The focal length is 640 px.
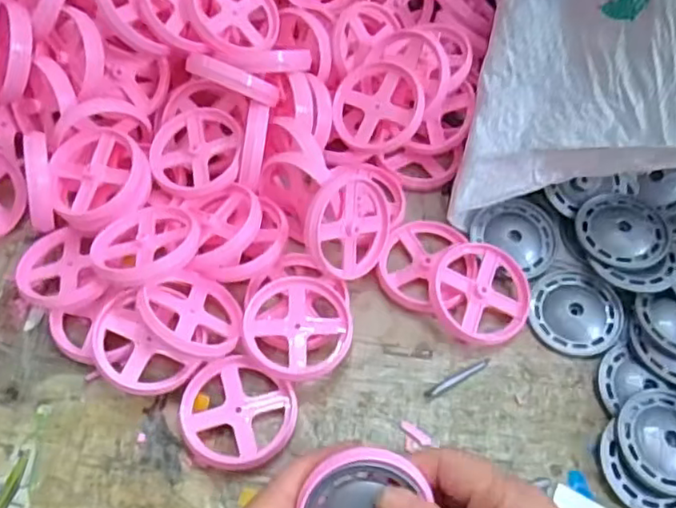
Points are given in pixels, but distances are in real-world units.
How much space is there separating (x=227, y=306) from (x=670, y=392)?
0.883 feet

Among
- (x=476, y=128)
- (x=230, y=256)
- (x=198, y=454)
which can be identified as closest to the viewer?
(x=198, y=454)

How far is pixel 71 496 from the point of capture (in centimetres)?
34.8

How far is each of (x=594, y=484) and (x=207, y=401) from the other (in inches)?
8.81

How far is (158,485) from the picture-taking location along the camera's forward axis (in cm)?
35.1

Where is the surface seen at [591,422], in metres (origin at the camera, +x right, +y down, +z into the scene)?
(0.148, 0.098, 0.372)

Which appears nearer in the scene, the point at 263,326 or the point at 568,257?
the point at 263,326

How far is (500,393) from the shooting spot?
38.2cm

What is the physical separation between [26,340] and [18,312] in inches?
0.80

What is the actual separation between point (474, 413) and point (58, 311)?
0.260m

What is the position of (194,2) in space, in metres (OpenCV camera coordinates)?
(-0.097, -0.170, 0.432)

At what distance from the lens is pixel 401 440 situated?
14.35 inches

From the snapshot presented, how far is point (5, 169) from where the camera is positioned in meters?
0.439

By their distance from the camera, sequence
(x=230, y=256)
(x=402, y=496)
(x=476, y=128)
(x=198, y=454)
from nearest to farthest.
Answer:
(x=402, y=496), (x=198, y=454), (x=230, y=256), (x=476, y=128)

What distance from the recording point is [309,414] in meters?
0.372

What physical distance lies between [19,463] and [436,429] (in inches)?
9.28

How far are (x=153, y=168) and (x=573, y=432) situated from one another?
0.309 meters

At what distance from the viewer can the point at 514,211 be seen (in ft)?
1.442

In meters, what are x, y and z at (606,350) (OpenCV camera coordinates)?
(0.165, 0.059, 0.391)

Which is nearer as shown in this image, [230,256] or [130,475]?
[130,475]

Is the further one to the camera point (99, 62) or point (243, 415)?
point (99, 62)

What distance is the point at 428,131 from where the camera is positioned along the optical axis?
1.503 ft

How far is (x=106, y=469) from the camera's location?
356 millimetres
